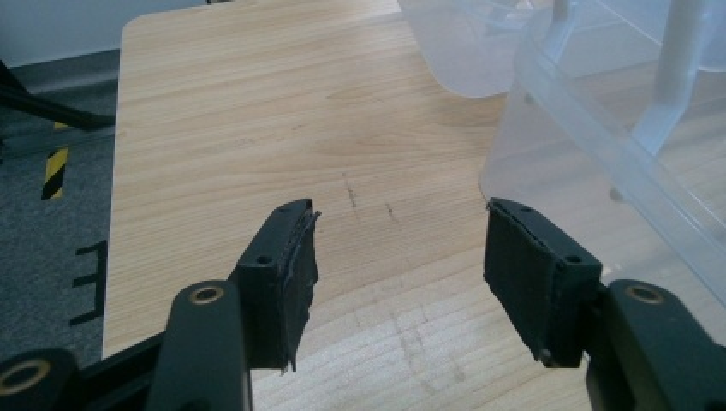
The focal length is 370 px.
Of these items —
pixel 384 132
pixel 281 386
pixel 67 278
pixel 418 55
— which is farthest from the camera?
pixel 67 278

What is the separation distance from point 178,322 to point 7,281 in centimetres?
111.1

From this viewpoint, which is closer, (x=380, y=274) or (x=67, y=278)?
(x=380, y=274)

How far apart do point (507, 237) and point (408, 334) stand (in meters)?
0.12

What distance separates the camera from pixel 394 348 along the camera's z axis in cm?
18.9

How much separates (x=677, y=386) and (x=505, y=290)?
0.148ft

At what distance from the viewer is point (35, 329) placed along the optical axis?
0.78 metres

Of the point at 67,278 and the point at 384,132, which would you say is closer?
the point at 384,132

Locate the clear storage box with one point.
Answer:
[617, 136]

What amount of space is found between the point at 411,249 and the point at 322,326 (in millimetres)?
68

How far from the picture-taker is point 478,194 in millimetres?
245

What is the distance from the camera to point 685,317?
2.37 inches

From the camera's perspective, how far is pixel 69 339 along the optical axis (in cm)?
76.8

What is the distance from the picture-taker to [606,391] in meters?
0.07

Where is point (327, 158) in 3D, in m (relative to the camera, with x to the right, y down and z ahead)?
(-0.025, -0.033, 0.262)

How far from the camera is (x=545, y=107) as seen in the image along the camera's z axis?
160mm

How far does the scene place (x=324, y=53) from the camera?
33.2 centimetres

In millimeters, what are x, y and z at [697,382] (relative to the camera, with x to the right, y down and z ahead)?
(44, 23, 49)
